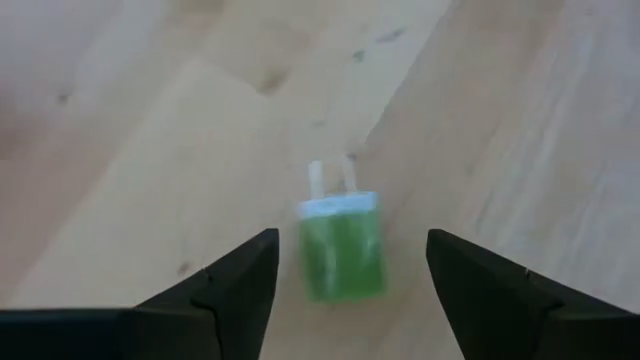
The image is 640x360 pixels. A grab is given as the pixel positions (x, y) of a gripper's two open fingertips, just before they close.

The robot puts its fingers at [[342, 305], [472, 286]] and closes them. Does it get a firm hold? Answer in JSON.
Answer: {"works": false, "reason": "finger_hits_object"}

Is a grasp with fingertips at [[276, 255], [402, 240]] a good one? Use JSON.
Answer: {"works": true}

